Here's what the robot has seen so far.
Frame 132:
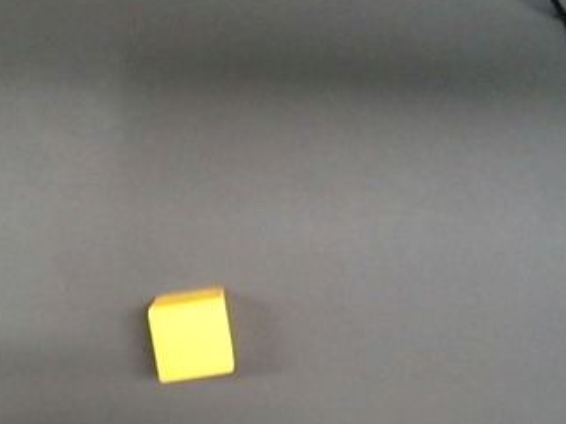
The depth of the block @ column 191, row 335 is 17.0 in.
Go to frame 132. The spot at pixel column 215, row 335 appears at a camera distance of 17.1 in.
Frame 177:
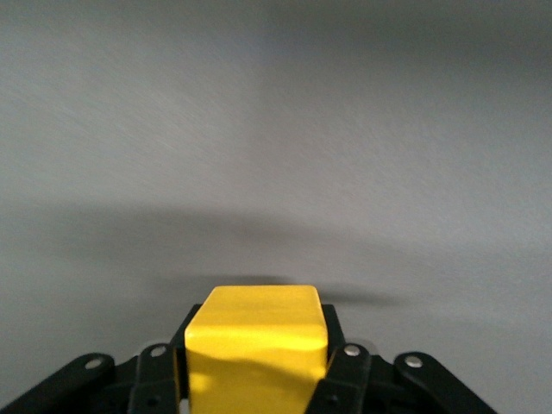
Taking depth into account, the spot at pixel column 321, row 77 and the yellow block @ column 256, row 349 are 5.8 in apart.
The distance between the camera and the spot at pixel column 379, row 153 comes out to 7.6 in.
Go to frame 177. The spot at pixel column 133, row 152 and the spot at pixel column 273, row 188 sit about 3.3 in from each other.
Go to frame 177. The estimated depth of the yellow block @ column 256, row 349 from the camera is 4.6 in.
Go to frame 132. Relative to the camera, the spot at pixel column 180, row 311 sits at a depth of 17.0 in.
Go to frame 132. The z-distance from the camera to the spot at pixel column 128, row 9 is 18.7 in.
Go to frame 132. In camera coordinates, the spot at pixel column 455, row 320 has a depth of 19.8 in.
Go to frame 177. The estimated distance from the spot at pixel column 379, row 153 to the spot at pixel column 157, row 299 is 6.3 in.
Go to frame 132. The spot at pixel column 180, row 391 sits 19.0 in from the camera.
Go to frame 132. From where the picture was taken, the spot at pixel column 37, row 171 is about 18.5 in away.
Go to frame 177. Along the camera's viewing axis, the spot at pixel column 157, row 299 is 8.0 in out.
